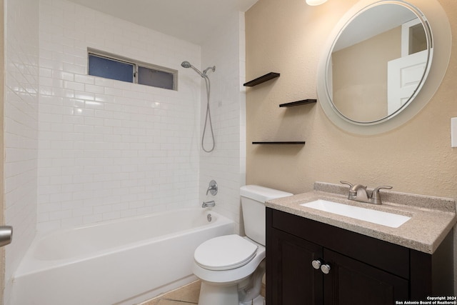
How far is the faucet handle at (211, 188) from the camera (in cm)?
237.3
